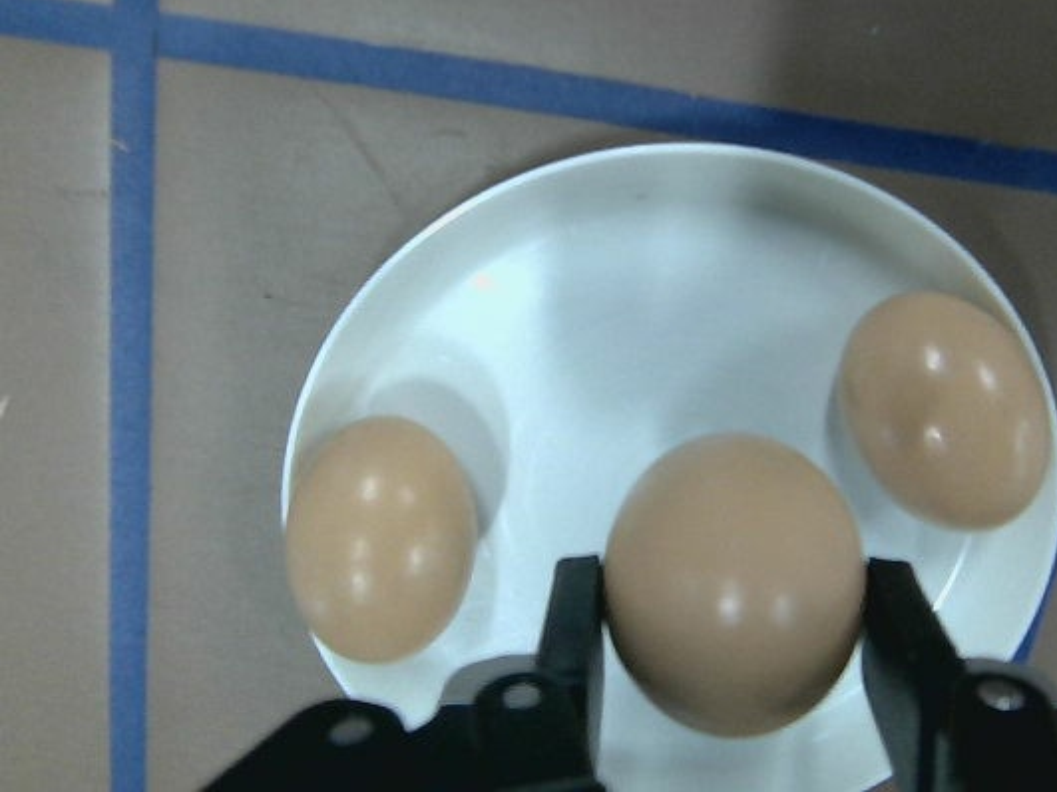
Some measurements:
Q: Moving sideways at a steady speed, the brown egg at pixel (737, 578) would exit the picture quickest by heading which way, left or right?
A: right
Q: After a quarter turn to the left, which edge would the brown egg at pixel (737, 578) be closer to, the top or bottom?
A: top
